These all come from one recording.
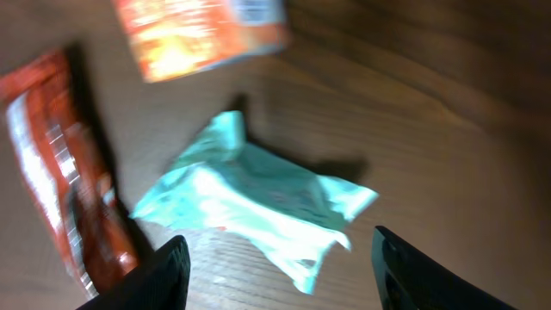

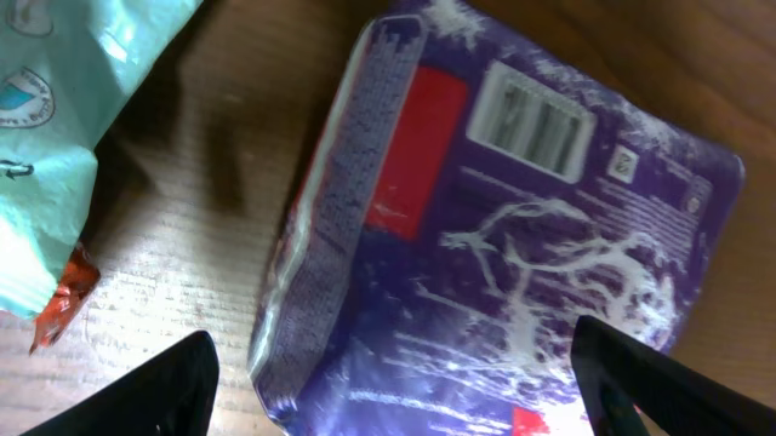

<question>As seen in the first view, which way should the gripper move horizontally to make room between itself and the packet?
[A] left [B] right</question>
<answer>[B]</answer>
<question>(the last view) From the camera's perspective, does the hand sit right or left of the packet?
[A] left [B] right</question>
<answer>[A]</answer>
